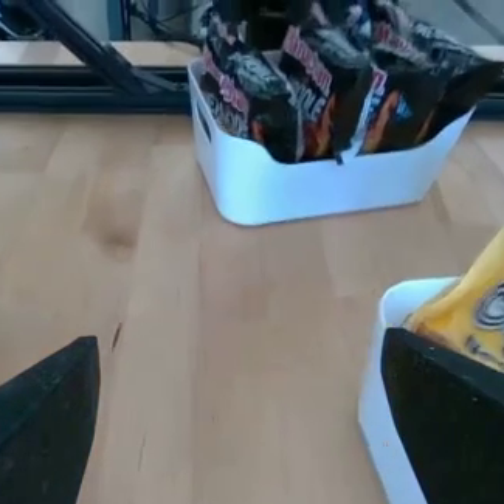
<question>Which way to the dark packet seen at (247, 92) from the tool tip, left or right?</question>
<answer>Easy: right.</answer>
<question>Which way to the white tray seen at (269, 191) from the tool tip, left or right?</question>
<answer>Easy: right.</answer>
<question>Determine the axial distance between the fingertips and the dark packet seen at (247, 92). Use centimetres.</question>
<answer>Close to 26.1 cm.</answer>
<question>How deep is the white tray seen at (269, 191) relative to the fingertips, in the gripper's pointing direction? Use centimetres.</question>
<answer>26.7 cm.</answer>
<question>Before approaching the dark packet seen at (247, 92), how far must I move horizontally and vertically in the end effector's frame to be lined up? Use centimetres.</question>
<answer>Shift 2.9 cm to the right and 5.3 cm up.</answer>
